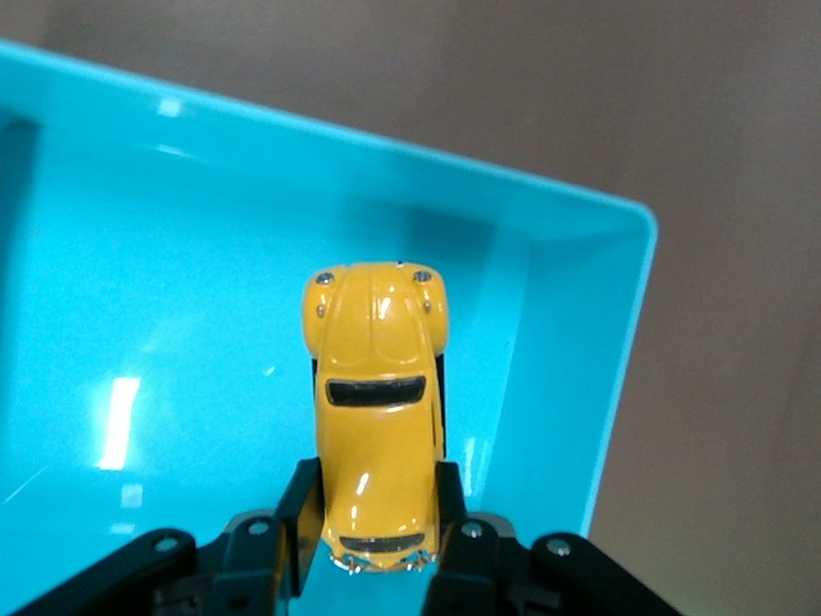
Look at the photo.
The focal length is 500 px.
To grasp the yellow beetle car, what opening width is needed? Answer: 3.9 cm
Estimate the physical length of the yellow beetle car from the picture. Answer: 9.5 cm
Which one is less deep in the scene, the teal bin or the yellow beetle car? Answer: the yellow beetle car
